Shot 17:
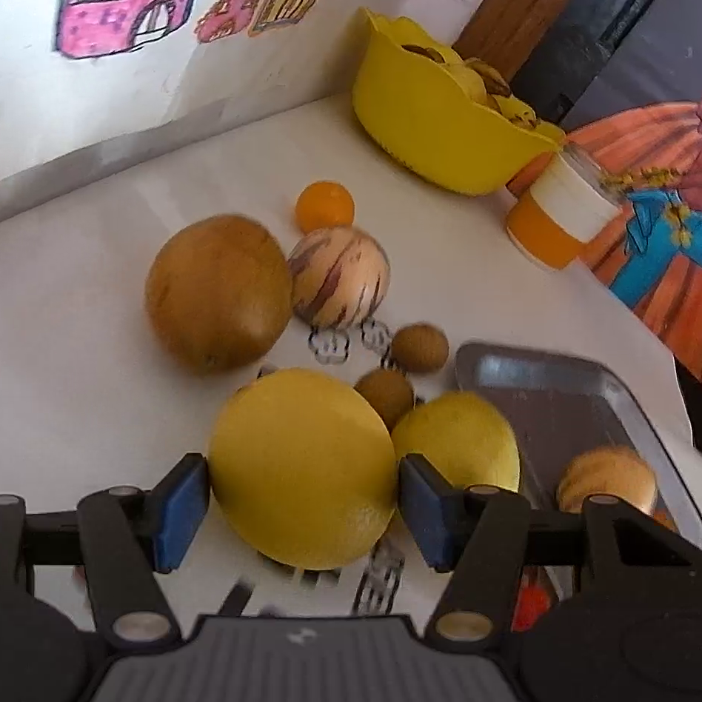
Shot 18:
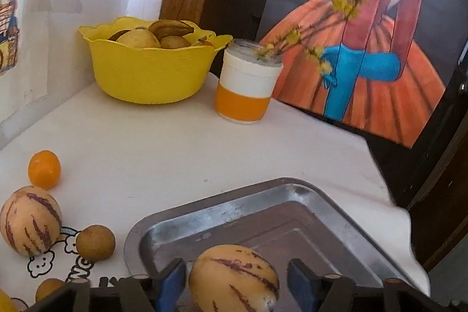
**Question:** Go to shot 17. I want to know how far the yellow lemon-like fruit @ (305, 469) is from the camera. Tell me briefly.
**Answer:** Its depth is about 12.3cm.

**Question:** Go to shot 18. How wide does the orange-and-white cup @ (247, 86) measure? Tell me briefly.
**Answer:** It measures about 7.5cm.

